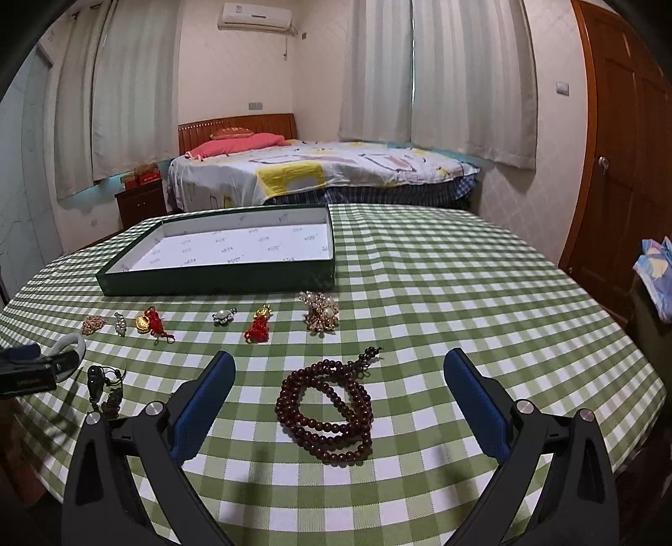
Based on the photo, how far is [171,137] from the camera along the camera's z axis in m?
1.758

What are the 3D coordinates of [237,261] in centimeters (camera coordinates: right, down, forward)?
(-13.6, -2.6, 32.3)

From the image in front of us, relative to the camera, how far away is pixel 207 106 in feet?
6.372

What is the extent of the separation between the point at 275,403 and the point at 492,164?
1763 mm

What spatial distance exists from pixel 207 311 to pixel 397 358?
0.187 meters

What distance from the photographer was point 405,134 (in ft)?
5.504

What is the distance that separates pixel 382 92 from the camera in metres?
1.594

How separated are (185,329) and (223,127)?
2.728m

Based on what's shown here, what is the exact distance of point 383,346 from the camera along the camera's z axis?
20.2 centimetres

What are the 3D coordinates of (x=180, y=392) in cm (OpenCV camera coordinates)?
(-5.8, 4.0, 7.4)

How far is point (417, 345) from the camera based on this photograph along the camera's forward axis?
0.659 ft

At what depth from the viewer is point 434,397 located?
157 millimetres

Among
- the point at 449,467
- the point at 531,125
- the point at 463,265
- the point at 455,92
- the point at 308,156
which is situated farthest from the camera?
the point at 455,92

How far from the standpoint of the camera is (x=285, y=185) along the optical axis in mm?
674

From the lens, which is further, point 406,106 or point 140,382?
point 406,106

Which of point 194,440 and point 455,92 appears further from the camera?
point 455,92

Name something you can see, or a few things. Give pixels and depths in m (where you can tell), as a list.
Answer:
- dark red bead string (328, 414)
- empty green tray (219, 279): 0.251 m
- green checked tablecloth (441, 294): 0.263 m

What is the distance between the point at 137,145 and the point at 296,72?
6.439ft
